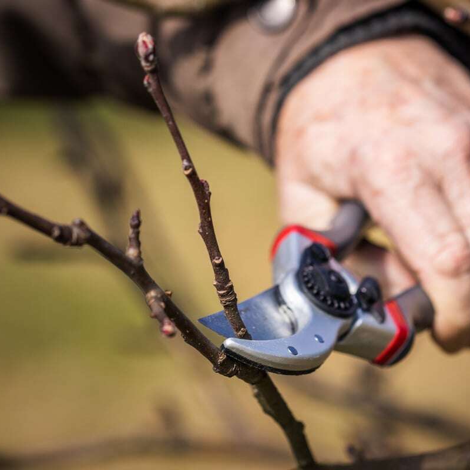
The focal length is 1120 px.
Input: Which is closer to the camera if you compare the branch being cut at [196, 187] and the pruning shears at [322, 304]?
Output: The branch being cut
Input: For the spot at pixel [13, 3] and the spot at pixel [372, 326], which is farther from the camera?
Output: The spot at pixel [13, 3]
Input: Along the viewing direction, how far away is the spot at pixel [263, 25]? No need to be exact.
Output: 587mm
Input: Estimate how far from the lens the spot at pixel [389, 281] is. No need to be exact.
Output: 539mm
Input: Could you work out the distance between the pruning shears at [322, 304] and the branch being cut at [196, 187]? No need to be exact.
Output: 112mm
